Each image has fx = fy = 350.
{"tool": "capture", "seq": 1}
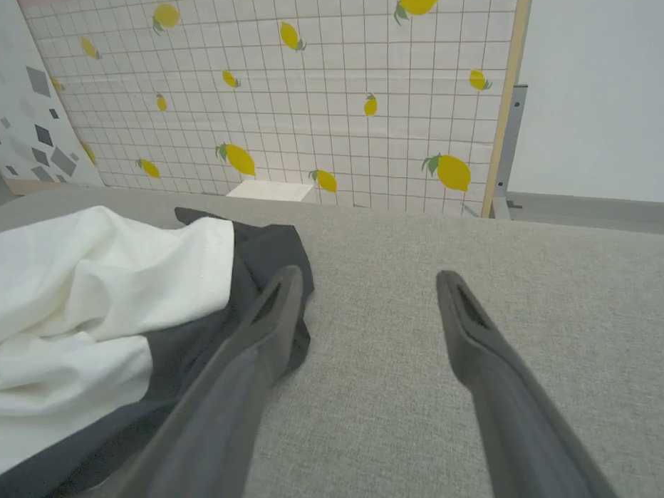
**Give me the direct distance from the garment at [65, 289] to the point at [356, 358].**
18.2 centimetres

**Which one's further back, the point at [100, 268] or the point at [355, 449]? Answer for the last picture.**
The point at [100, 268]

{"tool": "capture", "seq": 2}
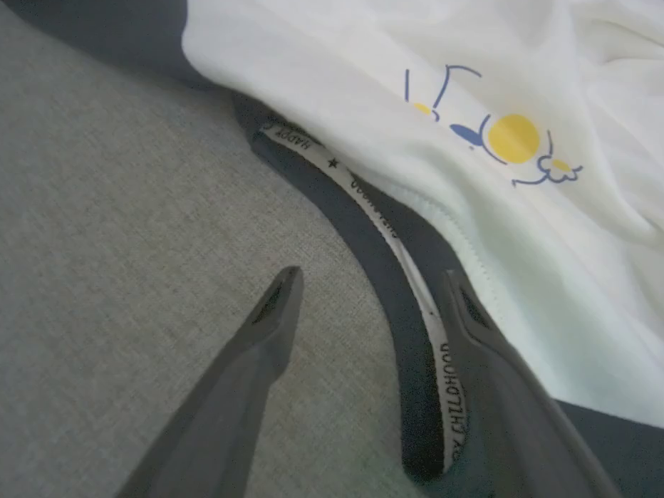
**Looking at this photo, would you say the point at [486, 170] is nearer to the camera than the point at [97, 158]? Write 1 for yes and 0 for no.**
1

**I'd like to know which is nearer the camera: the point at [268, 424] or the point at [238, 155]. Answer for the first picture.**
The point at [268, 424]

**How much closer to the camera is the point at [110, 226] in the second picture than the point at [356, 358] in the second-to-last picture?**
10.0 centimetres

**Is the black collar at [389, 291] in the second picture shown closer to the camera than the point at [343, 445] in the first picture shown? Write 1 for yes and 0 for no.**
1

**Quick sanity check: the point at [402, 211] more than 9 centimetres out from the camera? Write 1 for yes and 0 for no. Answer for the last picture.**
1

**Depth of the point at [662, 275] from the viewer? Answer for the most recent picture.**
13.2 centimetres

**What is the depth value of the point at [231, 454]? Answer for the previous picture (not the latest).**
6.6 centimetres

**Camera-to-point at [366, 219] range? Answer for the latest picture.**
12.6 centimetres

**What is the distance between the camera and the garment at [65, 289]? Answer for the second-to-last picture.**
21.7 centimetres

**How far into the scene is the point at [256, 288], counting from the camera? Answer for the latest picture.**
12.3 centimetres

